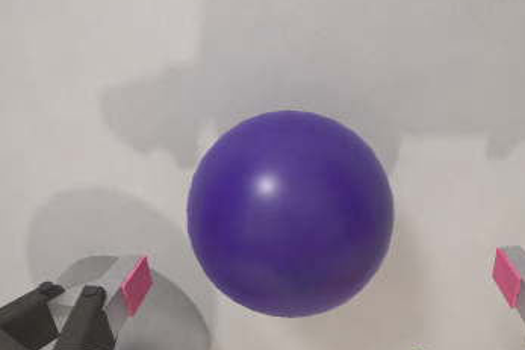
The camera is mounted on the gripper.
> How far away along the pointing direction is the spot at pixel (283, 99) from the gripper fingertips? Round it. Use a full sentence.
The forward distance from the fingertips along the gripper's pointing direction to the spot at pixel (283, 99) is 5 centimeters.
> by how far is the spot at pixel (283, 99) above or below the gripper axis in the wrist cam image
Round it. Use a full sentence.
For the arm to point straight at the spot at pixel (283, 99), its up/down shift in the gripper's own frame is 4 centimeters up.
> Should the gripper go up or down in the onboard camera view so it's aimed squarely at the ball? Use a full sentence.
To be aimed dead at the ball, I should move in my camera view up.
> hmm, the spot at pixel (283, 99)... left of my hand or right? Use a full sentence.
Horizontally, the spot at pixel (283, 99) is offset from the gripper to the left.
